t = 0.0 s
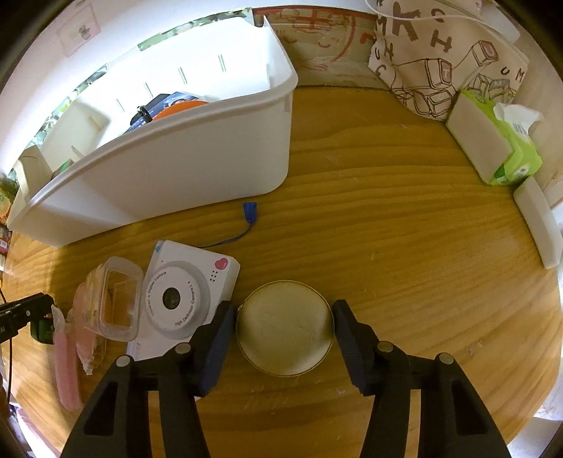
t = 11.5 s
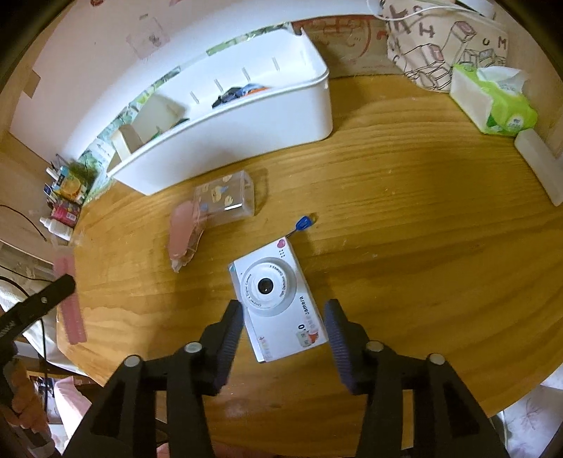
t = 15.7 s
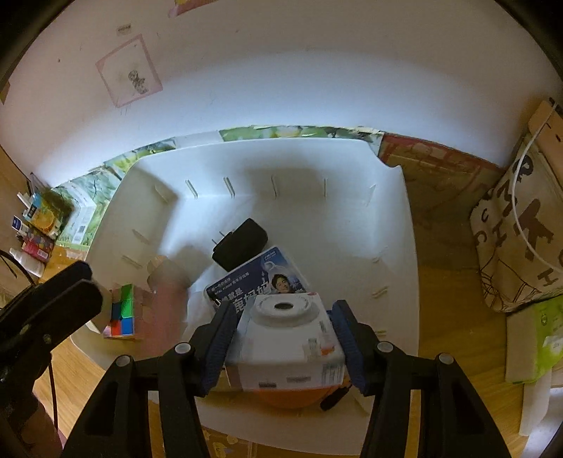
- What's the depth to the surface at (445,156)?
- 0.165 m
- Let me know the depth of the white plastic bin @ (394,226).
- 0.164 m
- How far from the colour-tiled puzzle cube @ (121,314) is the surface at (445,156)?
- 0.368 m
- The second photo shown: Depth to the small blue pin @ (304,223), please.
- 0.190 m
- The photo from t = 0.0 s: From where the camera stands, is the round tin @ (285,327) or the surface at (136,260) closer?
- the round tin @ (285,327)
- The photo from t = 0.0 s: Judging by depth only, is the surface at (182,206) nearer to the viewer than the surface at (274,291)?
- nope
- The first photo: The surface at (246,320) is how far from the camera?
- 0.109 m
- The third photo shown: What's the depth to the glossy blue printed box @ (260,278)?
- 0.189 m
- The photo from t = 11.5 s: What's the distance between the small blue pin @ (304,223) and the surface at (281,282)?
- 0.060 m
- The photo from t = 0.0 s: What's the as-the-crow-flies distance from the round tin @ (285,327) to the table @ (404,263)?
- 0.090 m
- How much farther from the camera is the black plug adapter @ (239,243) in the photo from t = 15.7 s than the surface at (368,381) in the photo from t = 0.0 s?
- 0.155 m
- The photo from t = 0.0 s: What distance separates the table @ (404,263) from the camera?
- 0.132 m
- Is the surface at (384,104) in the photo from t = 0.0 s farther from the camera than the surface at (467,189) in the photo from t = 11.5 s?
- yep
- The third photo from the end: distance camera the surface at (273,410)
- 0.106 m
